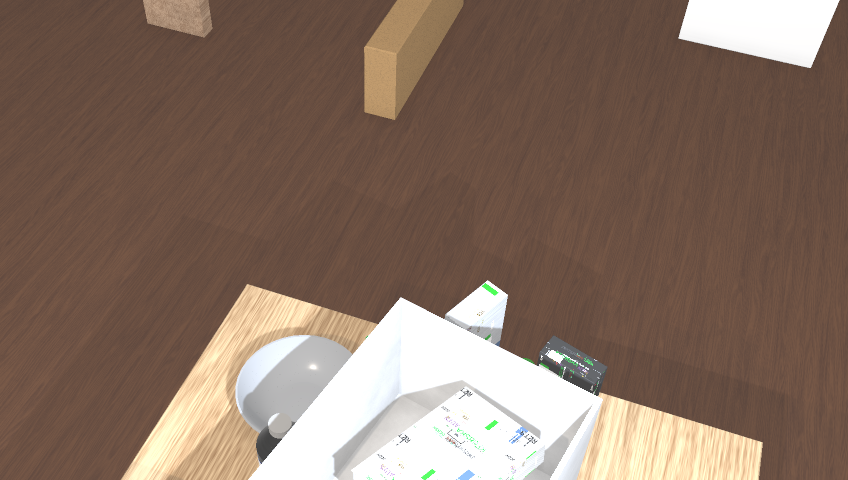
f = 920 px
- Determine whether the spot at 598,23 is positioned farther from the camera than the spot at 503,379. Yes or no?
- Yes.
- how far away is the spot at 555,443 from the camera in this shot
(in feet)
- 4.1 ft.
- Where along the depth axis is the spot at 532,438, counting from the camera? (in feet)
- 3.8 ft.
